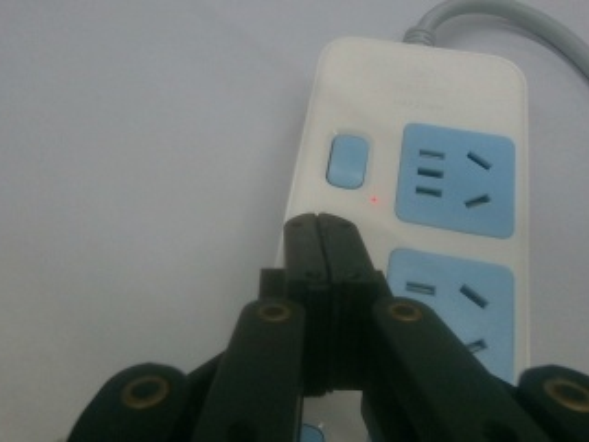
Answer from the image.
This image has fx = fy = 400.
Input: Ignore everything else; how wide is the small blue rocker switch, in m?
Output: 0.011 metres.
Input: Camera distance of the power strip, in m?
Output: 0.120 metres.
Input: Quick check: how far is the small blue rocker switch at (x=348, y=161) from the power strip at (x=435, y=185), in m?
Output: 0.027 metres.
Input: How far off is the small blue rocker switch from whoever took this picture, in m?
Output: 0.124 metres.
